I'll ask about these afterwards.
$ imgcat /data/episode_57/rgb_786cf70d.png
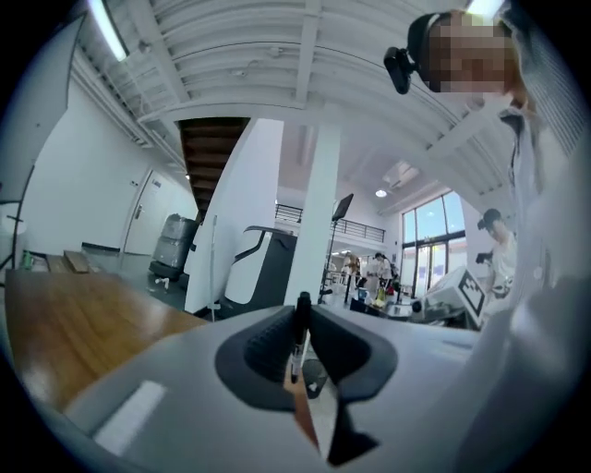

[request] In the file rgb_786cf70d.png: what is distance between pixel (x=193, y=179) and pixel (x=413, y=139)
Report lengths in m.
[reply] About 3.59 metres.
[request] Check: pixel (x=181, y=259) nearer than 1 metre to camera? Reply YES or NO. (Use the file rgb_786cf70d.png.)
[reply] NO
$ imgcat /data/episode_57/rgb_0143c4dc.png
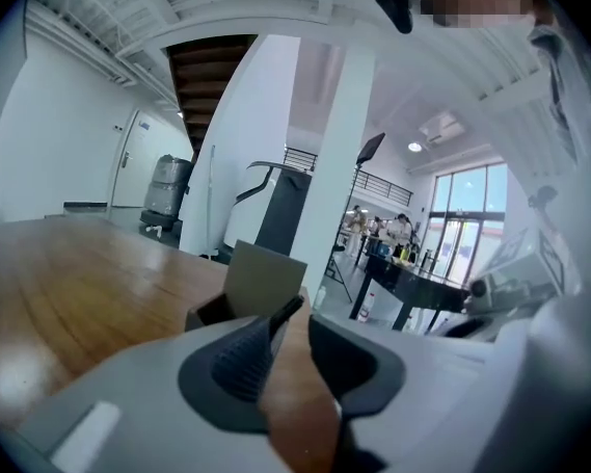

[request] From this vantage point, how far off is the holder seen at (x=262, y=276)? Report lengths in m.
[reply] It's about 0.16 metres away.
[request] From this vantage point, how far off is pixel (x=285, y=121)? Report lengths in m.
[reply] Roughly 2.82 metres from the viewpoint.
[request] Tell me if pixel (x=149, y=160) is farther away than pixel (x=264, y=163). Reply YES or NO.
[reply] YES
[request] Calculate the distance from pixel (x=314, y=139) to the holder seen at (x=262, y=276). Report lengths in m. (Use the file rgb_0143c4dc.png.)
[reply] Around 6.59 metres, point to point.
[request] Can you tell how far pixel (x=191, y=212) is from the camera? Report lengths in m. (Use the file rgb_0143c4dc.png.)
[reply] Looks like 1.01 metres.
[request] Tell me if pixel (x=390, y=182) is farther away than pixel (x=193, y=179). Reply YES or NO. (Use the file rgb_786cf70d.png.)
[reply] YES
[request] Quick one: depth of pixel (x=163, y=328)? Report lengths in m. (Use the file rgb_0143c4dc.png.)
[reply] Roughly 0.17 metres from the viewpoint.
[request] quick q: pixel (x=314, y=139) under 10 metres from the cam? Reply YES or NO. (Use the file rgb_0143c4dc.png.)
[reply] YES
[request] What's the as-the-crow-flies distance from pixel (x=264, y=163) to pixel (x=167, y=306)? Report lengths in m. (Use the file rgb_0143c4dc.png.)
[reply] Best guess: 1.28 metres.
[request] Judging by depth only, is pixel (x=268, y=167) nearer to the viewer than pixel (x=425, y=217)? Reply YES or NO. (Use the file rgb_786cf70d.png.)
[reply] YES
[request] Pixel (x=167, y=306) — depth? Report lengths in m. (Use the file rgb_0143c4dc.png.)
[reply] It's roughly 0.21 metres from the lens.
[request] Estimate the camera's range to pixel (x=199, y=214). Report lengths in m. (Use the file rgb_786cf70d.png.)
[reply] Maybe 2.62 metres.
